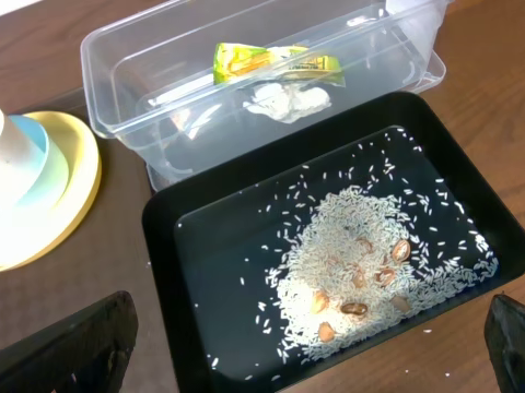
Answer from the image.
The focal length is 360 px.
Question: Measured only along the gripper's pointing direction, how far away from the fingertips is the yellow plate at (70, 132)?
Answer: Approx. 11.9 inches

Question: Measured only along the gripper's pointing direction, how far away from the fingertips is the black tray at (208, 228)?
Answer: Approx. 8.4 inches

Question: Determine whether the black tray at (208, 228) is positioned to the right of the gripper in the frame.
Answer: No

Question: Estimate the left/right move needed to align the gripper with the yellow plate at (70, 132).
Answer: 10.1 inches left

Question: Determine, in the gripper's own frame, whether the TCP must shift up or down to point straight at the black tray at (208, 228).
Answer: Down

